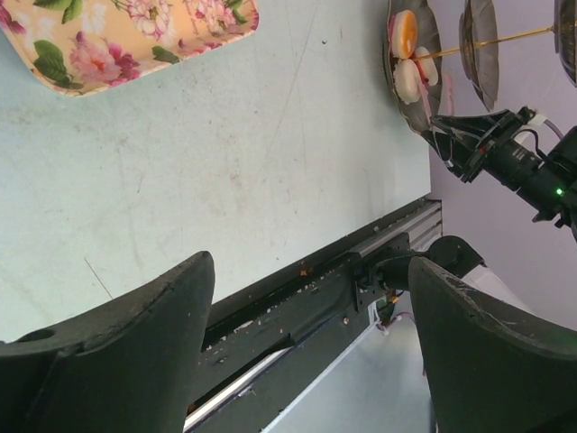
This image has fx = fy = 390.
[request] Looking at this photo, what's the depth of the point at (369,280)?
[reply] 56 centimetres from the camera.
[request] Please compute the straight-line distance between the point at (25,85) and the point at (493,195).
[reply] Around 79 centimetres, point to point.
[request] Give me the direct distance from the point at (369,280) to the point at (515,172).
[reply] About 25 centimetres, straight-line.
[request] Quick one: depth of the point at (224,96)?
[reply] Looks like 36 centimetres.
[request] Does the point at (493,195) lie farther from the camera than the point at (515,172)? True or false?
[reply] true
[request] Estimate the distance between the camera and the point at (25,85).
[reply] Somewhere near 24 centimetres.
